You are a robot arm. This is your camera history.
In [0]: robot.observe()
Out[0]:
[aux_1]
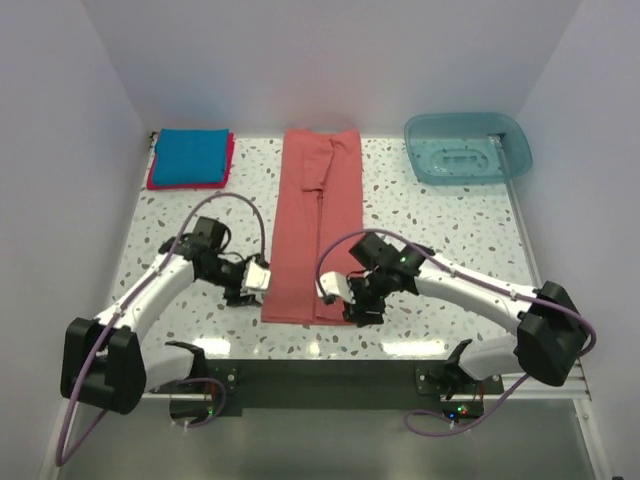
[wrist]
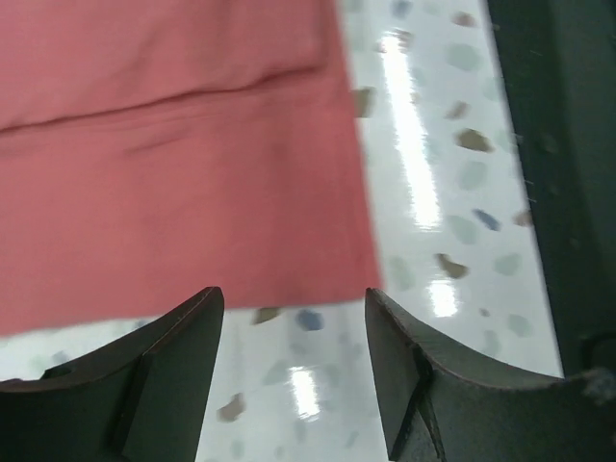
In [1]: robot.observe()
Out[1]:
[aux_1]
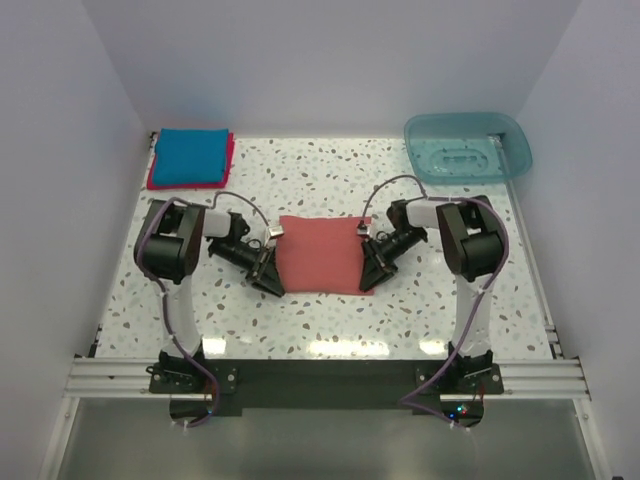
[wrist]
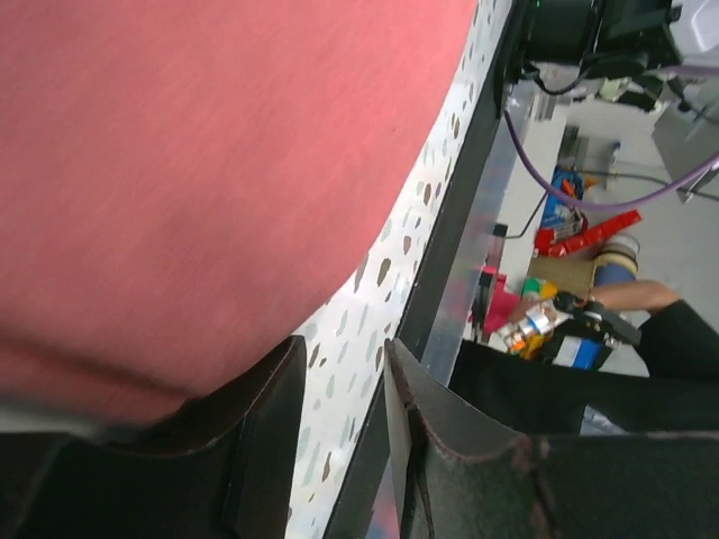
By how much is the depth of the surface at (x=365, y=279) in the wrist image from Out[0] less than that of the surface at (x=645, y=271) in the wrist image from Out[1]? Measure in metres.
2.453m
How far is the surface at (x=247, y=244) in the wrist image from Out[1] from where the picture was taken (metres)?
0.099m
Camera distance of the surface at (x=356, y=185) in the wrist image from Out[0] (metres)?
0.222m
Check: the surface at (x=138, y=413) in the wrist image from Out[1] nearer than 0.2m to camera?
yes
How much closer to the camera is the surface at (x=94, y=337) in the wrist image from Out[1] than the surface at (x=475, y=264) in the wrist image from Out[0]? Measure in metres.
0.143m
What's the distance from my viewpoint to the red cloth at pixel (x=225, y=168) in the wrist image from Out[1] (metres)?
0.087m
